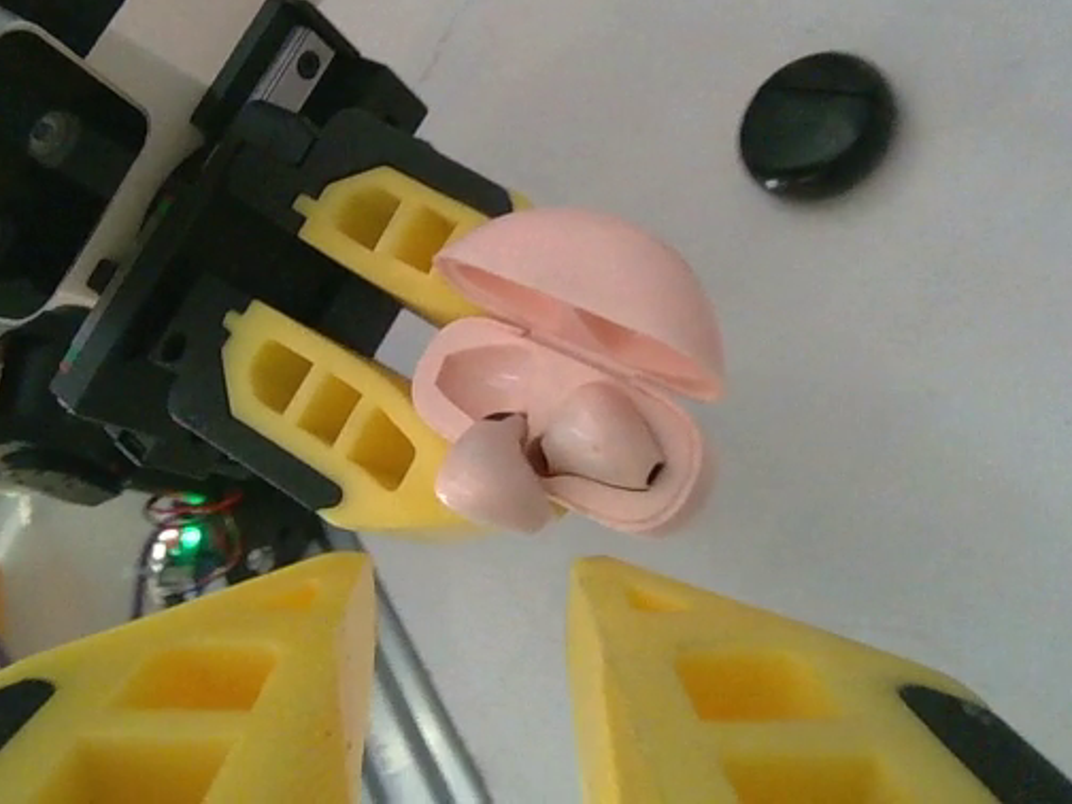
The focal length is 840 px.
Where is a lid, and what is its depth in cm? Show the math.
Pixel: (594, 283)
Edge pixels: (469, 234), (720, 339)
Size in the image = √((720 - 469)² + (339 - 234)²) = 272 px
Real size ≈ 3.9 cm
Depth = focal length × real size / size in the image = 840 × 3.9 / 272 = 12.0 cm
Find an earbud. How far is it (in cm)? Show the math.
Pixel: (598, 437)
Edge pixels: (548, 424), (659, 445)
Size in the image = √((659 - 548)² + (445 - 424)²) = 113 px
Real size ≈ 1.6 cm
Depth = focal length × real size / size in the image = 840 × 1.6 / 113 = 11.9 cm
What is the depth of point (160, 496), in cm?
48.0
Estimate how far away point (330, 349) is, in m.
0.146
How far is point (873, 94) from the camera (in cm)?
25.0
